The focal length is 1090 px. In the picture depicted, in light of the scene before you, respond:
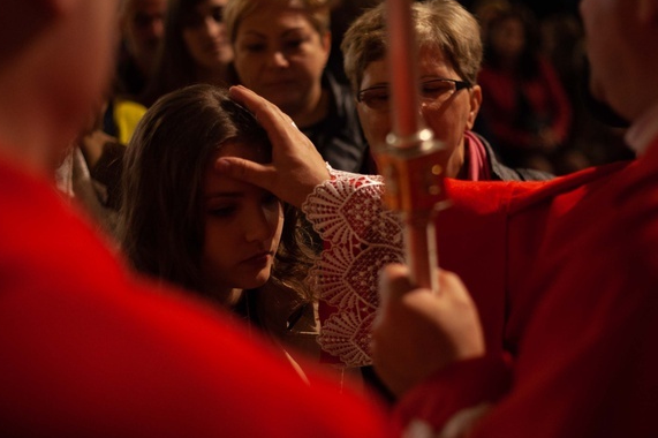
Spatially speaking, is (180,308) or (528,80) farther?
(528,80)

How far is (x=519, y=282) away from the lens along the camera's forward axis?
180cm

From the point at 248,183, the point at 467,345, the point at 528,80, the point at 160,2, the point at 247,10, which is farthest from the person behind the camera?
the point at 528,80

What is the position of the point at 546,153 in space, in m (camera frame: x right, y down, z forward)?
(1.29, -0.39, 6.43)

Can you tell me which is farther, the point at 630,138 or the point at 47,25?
the point at 630,138

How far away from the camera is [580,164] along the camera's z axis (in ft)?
20.9

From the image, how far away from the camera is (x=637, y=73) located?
130 centimetres

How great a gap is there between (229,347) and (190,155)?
1348 millimetres

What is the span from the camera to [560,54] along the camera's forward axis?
7000 millimetres

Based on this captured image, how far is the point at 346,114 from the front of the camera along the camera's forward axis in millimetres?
3667

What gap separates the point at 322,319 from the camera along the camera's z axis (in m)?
2.18

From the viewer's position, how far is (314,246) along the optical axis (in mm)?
2522

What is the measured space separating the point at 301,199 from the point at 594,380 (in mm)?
1092

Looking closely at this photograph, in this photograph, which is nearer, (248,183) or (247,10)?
(248,183)

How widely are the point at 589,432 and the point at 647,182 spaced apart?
31 centimetres

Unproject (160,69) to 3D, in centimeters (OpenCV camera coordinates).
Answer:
(-62, -55, 399)

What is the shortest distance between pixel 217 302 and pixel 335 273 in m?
0.32

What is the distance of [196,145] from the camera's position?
2277 millimetres

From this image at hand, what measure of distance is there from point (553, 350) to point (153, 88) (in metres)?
2.98

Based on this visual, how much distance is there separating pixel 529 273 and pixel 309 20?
197 centimetres

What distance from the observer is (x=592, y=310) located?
3.91 feet

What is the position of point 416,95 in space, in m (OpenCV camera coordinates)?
(0.10, -0.14, 1.25)

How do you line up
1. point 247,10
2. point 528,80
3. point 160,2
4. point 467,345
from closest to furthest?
1. point 467,345
2. point 247,10
3. point 160,2
4. point 528,80
